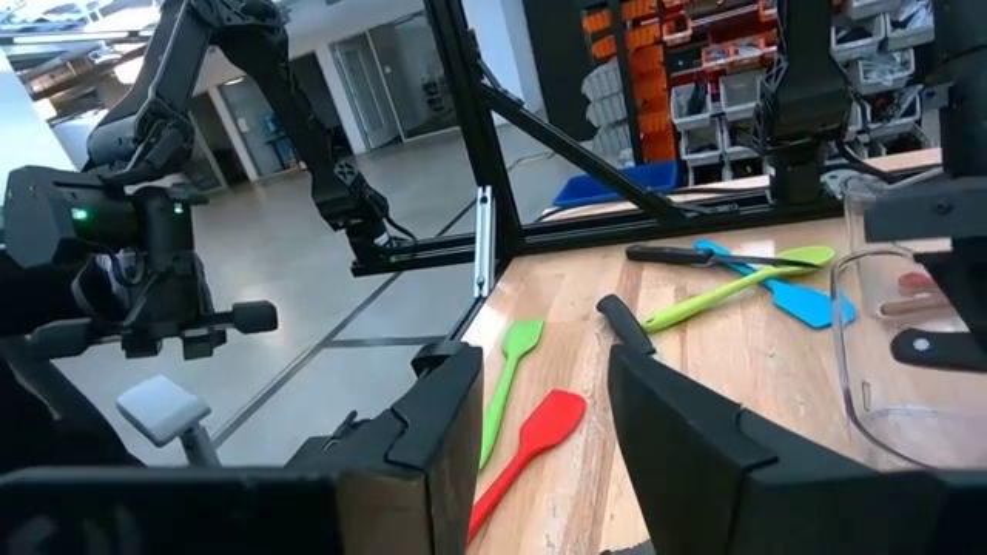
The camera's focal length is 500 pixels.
The along-axis distance from the fingertips to the black handle near (611, 307) works out to 13.5 inches.
Centering the tool tip on the black handle near (611, 307) calls for a sideways translation of 4.0 inches to the right.
